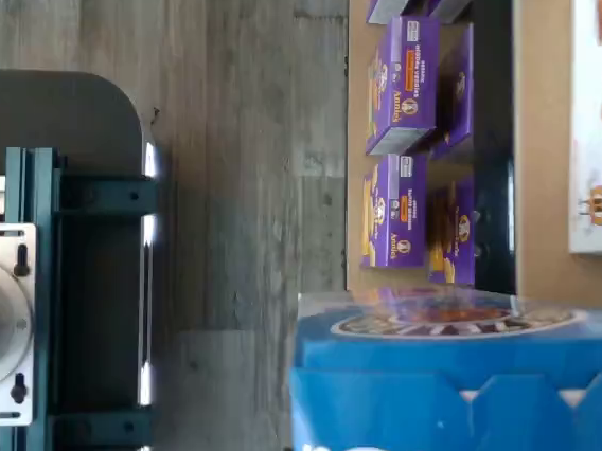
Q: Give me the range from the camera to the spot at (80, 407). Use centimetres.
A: 64.8 centimetres
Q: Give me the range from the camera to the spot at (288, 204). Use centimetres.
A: 101.8 centimetres
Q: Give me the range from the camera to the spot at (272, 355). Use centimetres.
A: 99.8 centimetres
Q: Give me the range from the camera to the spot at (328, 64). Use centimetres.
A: 103.9 centimetres
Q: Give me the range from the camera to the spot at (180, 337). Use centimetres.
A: 99.1 centimetres
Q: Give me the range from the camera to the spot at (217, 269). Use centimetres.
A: 100.3 centimetres
